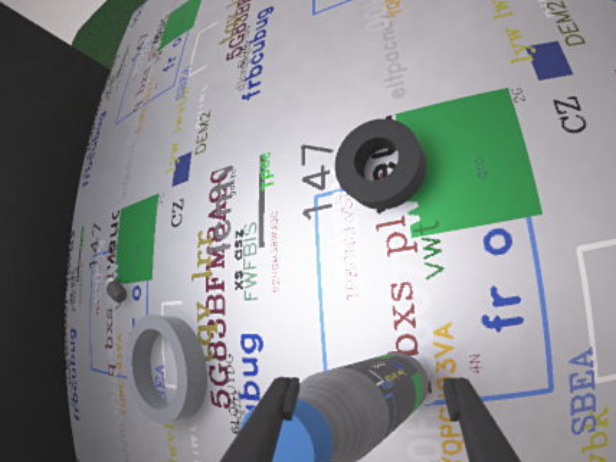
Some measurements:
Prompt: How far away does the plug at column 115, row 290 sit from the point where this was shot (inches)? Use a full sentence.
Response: In camera coordinates, the plug at column 115, row 290 has a depth of 15 inches.

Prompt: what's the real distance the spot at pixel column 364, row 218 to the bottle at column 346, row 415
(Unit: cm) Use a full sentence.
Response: A straight line from the spot at pixel column 364, row 218 to the bottle at column 346, row 415 would be 16 centimetres long.

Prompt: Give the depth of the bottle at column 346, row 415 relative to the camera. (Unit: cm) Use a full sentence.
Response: The bottle at column 346, row 415 is at a depth of 12 centimetres.

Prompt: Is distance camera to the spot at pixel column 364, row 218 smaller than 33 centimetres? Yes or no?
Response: yes

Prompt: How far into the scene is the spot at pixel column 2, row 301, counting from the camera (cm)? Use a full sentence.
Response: The z-distance from the camera to the spot at pixel column 2, row 301 is 54 centimetres.

